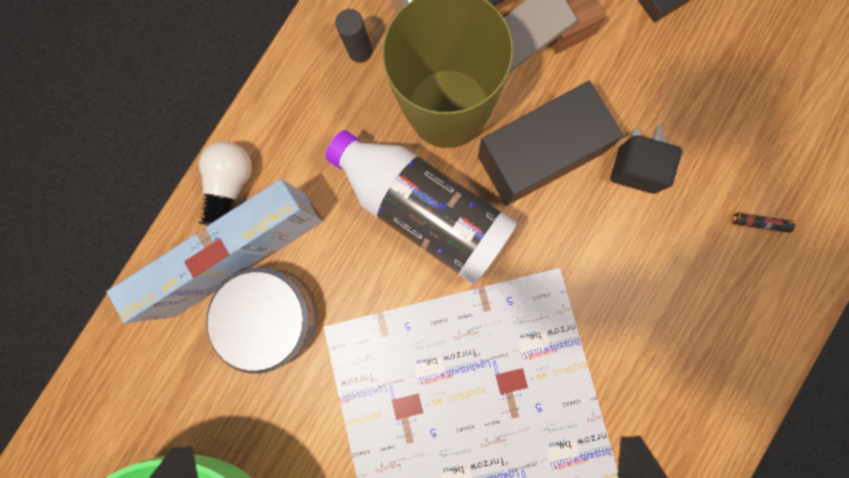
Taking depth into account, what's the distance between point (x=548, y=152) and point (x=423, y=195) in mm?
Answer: 101
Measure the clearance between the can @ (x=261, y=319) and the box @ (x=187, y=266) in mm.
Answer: 4
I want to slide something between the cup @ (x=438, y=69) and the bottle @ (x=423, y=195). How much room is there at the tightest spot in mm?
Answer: 17
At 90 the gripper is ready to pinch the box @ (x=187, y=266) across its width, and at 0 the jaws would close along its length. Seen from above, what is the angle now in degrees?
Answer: 31
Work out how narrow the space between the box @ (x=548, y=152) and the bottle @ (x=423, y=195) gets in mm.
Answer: 12
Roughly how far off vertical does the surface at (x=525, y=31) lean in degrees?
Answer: 60
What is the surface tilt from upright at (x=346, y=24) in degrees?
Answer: 89
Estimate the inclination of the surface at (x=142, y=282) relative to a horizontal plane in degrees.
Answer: 0
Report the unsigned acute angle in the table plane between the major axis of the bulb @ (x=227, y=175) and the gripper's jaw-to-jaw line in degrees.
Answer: 79
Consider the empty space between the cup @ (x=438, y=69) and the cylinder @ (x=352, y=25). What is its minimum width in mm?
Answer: 47
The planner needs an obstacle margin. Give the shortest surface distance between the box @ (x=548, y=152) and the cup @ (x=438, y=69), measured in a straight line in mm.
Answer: 9
